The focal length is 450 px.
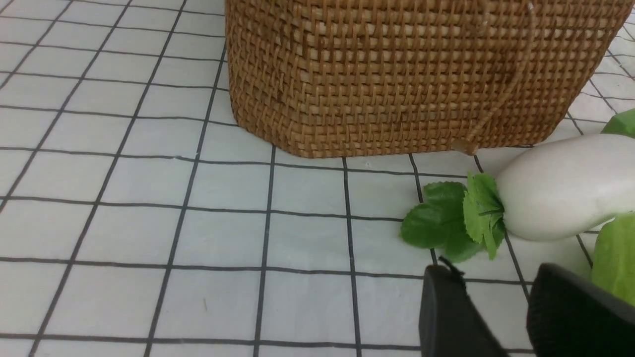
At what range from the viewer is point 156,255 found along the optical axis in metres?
0.237

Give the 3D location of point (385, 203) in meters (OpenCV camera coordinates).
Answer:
(0.041, 0.012, 0.283)

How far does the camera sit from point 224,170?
286 millimetres

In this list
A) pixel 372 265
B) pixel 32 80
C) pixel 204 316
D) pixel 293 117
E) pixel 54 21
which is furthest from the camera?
pixel 54 21

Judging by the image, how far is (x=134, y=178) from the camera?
273mm

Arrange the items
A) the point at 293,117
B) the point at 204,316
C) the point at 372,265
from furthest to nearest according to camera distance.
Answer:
1. the point at 293,117
2. the point at 372,265
3. the point at 204,316

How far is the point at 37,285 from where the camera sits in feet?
0.716

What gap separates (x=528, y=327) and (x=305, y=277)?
135 millimetres

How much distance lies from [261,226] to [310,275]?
0.140ft

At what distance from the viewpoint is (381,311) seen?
23.0 cm

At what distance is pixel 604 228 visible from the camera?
245mm

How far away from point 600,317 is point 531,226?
17.3 centimetres

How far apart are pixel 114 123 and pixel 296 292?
17.6cm

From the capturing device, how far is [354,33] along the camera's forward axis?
0.245 metres

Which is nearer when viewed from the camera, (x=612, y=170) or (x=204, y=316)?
(x=204, y=316)

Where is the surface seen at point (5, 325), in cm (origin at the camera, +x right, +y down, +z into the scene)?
(-14.2, 6.4, 20.3)

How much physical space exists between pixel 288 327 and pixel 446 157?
173mm

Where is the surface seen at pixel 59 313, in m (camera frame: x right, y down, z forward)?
(-0.121, 0.060, 0.210)

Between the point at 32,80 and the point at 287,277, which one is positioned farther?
the point at 32,80

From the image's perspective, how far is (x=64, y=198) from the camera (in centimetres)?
25.7

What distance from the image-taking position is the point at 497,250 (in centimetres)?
26.7

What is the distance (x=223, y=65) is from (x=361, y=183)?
0.163m

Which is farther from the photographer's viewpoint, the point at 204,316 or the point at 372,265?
the point at 372,265
